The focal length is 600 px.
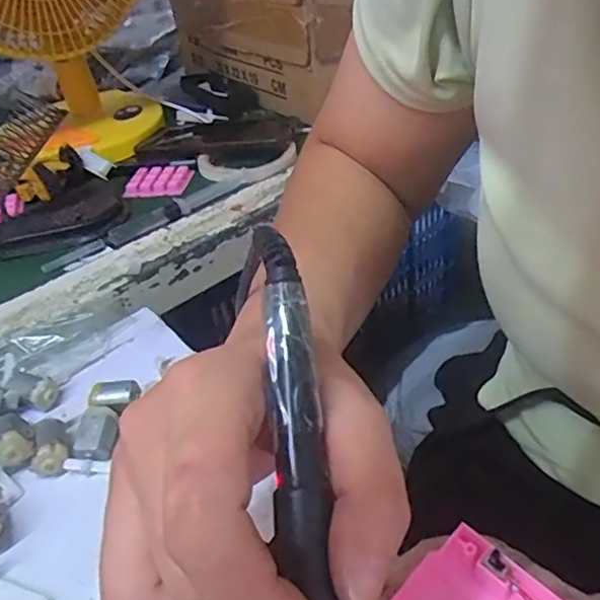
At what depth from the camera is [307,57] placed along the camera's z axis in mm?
600

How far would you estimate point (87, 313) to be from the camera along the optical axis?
1.403 feet

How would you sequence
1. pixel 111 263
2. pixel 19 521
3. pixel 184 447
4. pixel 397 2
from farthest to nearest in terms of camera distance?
pixel 111 263 > pixel 19 521 > pixel 397 2 > pixel 184 447

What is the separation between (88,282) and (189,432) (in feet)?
1.048

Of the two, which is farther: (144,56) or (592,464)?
(144,56)

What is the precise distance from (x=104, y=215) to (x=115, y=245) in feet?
0.163

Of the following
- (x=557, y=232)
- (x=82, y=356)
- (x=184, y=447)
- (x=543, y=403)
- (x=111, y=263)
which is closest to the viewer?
(x=184, y=447)

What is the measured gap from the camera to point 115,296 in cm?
44.8

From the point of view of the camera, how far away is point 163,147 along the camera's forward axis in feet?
2.118

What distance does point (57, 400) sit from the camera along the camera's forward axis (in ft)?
1.248

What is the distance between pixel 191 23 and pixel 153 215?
14.70 inches

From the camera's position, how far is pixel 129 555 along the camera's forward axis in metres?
0.181

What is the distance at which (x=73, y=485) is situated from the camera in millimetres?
339

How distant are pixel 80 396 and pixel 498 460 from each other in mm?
255

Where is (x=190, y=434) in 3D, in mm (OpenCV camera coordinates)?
(-28, 34, 162)

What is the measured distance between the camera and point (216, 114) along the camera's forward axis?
0.712 meters

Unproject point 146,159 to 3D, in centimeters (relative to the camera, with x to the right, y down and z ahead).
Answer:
(-16.0, -14.7, 62.2)

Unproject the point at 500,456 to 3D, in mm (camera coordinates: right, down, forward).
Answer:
(119, 92, 365)

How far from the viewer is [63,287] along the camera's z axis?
451mm

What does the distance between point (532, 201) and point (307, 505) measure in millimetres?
144

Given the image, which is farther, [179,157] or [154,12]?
[154,12]

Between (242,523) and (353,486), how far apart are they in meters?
0.036

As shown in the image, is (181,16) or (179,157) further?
(181,16)
